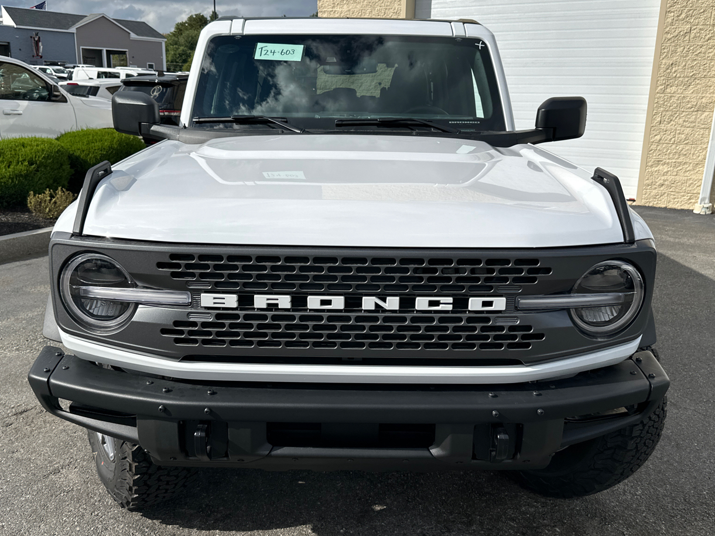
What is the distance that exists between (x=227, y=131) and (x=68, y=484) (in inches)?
67.6

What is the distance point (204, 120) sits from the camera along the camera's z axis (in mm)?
3245

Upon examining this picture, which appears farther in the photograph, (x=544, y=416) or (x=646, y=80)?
(x=646, y=80)

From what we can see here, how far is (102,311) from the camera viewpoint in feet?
6.62

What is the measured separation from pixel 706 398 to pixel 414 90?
2.37m

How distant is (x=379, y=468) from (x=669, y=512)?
1.42 metres

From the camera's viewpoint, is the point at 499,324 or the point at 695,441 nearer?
the point at 499,324

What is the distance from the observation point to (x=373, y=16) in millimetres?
12188

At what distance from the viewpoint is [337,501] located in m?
2.71

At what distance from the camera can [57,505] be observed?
8.63 feet

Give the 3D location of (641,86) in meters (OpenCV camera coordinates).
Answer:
(4.33, -2.76, 10.02)

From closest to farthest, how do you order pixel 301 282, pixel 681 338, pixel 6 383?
1. pixel 301 282
2. pixel 6 383
3. pixel 681 338

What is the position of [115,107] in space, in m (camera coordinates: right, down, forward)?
(-1.27, -0.84, 3.38)

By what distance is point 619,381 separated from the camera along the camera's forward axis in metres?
2.06

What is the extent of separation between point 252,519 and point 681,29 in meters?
9.65

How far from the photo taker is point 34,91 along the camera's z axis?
921 centimetres

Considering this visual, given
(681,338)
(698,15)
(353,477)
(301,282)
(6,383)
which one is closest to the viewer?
(301,282)

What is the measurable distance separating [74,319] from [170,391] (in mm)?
386

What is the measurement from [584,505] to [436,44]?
2.45 meters

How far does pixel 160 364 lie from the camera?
1.95m

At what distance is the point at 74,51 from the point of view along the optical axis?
190ft

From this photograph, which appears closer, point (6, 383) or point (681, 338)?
point (6, 383)

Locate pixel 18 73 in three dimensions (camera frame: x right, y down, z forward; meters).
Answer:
(-4.76, -2.73, 8.99)
